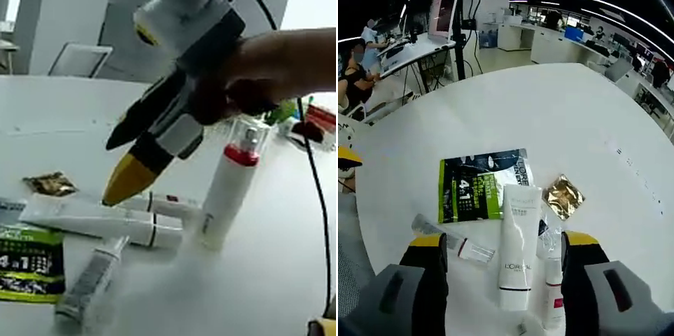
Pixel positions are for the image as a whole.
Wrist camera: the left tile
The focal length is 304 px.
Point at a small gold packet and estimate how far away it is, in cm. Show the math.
Position in the image: (53, 184)
Opposite edges: (26, 184), (74, 184)
Size in the image = 74 − 26 = 48 px
True size ≈ 7.0 cm
Distance from the camera = focal length × true size ÷ size in the image = 304 × 7.0 ÷ 48 = 44.3 cm
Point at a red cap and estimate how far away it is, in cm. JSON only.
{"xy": [241, 154], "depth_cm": 32.9}
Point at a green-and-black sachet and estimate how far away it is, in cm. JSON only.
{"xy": [6, 254], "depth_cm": 28.4}
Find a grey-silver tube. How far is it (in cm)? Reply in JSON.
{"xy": [91, 282], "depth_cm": 25.1}
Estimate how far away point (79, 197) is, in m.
0.417
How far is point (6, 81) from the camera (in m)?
0.933
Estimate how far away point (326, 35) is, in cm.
18.0
